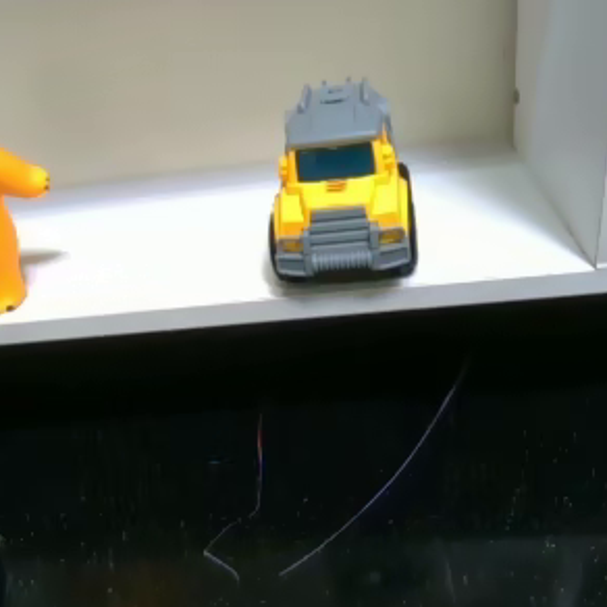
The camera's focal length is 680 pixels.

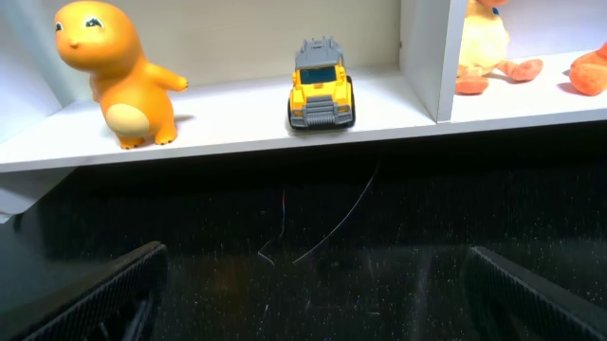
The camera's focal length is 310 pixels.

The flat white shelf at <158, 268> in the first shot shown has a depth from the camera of 33.8 cm.
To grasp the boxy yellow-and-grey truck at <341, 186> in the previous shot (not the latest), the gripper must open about 5.5 cm.
